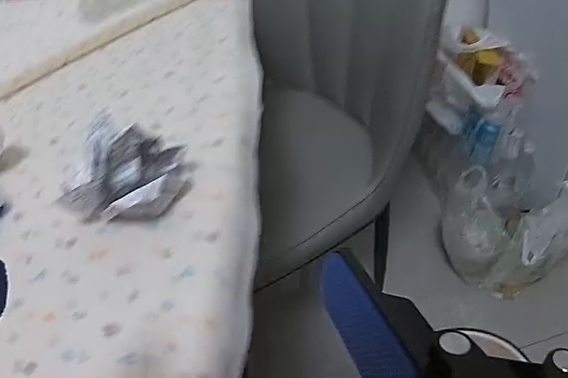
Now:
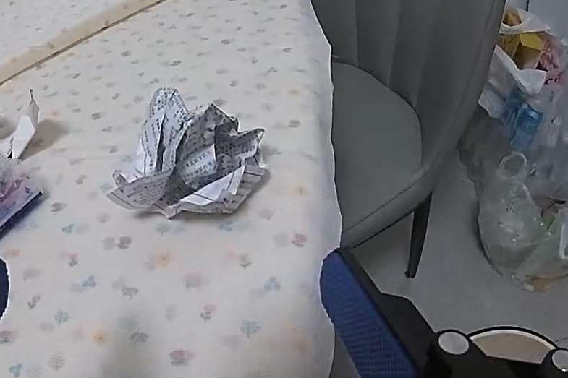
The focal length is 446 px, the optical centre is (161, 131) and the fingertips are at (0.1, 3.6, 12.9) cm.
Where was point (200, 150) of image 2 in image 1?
[126, 162]
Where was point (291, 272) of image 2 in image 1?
[205, 262]
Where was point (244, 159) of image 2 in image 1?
[167, 170]
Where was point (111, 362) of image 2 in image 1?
[58, 343]
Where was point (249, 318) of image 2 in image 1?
[169, 300]
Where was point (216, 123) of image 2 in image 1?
[139, 140]
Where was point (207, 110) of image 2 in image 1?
[130, 128]
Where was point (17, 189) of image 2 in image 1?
out of view
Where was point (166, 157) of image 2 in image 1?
[100, 169]
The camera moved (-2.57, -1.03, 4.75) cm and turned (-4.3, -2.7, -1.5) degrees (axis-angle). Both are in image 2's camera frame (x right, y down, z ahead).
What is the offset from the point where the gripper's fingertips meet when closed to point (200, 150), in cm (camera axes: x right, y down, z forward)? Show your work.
Same point in image 1: (126, 162)
Lens distortion: small
Without the rotation = (126, 162) rotated by (4.3, 2.7, 1.5) degrees = (147, 128)
Shift in x = 147 - 200 = -53 px
Pixels from centre = 147 - 161 = -14 px
Depth = (focal length * move right - pixels from centre * move ahead) / shift = (446 * (-2.57) - (-14) * 4.75) / (-53) = (-1146.22 - (-66.5)) / (-53) = -1079.72 / (-53) = 20.4 cm
Right of the camera = (x - centre x) * depth / focal length = (200 - 161) * 20.4 / 446 = 1.8 cm
Down from the camera = (y - centre y) * depth / focal length = (150 - 131) * 20.4 / 446 = 0.9 cm
From the fingertips = (right, down, depth) - fingertips = (1.8, 0.9, 20.4) - (0.1, 3.6, 12.9) = (1.7, -2.7, 7.5) cm
Between the fingers? no
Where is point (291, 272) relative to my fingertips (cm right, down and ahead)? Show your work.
Same point in image 1: (205, 262)
Lens distortion: too large to triangulate
Depth ≈ 19.1 cm
Right of the camera ≈ 6.0 cm
Down from the camera ≈ 6.5 cm
From the fingertips = (right, down, depth) - fingertips = (6.0, 6.5, 19.1) - (0.1, 3.6, 12.9) = (5.9, 2.9, 6.2) cm
Between the fingers? no
